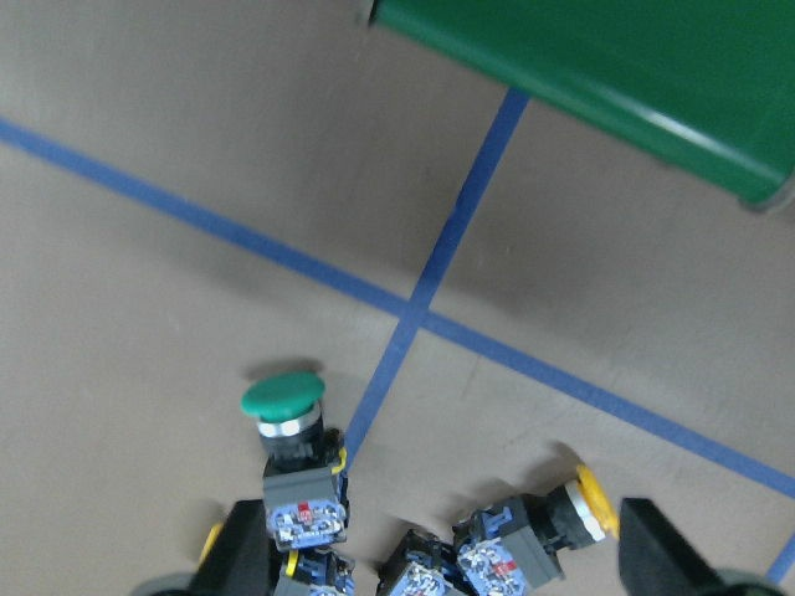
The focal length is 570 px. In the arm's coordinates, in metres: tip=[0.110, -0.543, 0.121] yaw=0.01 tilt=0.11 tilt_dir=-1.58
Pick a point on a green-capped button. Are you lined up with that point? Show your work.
Green-capped button: pixel (280, 397)
Spot straight below the gripper: (426, 363)
Offset right in the picture ≈ -0.070 m
Offset up in the picture ≈ -0.011 m
Picture right, in the arm's axes = (cos(yaw), sin(yaw)) = (cos(0.01), sin(0.01)) = (1.000, 0.010)
Picture up, in the arm's axes = (-sin(yaw), cos(yaw)) = (-0.010, 1.000)
Move = offset right × picture right + offset up × picture up = -0.070 × (1.000, 0.010) + (-0.011) × (-0.010, 1.000) = (-0.070, -0.012) m
New position = tip + move = (0.110, -0.543) + (-0.070, -0.012) = (0.040, -0.555) m
Distance to move = √((-0.070)² + (-0.012)²) = 0.071 m
Lined up (within 0.02 m)? 0.071 ≥ 0.02, so no
